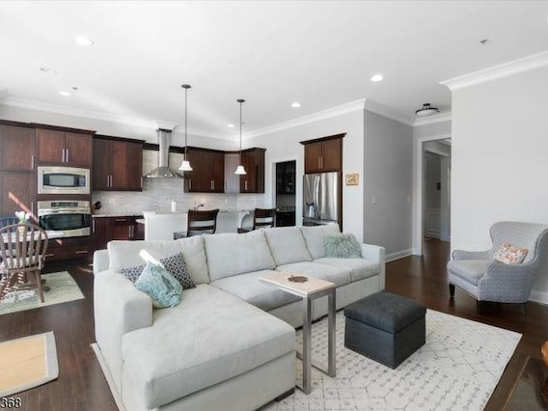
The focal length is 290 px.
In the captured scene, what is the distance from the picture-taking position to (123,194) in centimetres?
625

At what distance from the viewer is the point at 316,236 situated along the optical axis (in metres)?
3.97

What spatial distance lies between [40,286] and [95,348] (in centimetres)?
178

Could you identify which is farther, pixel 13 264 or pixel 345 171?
pixel 345 171

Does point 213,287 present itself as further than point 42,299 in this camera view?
No

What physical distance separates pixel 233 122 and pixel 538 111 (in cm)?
513

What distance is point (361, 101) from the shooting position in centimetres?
501

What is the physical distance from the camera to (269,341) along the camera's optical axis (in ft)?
5.72

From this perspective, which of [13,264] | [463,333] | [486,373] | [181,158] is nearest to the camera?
[486,373]

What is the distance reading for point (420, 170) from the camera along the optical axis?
6083 millimetres

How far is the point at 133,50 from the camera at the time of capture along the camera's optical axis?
336 cm

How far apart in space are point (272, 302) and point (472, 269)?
7.67ft

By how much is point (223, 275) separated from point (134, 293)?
42.9 inches

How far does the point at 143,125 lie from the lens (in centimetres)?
654

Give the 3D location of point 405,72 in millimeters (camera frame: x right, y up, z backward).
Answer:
(1775, 1785, -3913)

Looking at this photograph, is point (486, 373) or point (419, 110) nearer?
point (486, 373)

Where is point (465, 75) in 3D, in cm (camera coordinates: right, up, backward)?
(261, 177, -395)

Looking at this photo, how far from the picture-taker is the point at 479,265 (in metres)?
3.38

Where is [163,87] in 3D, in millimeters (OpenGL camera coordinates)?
(-1684, 1805, -4492)

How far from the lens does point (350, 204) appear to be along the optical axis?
534cm

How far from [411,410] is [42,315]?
3.61 m

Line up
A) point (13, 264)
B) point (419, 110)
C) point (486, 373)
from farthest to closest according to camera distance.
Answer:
point (419, 110)
point (13, 264)
point (486, 373)

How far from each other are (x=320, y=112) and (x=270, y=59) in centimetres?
236
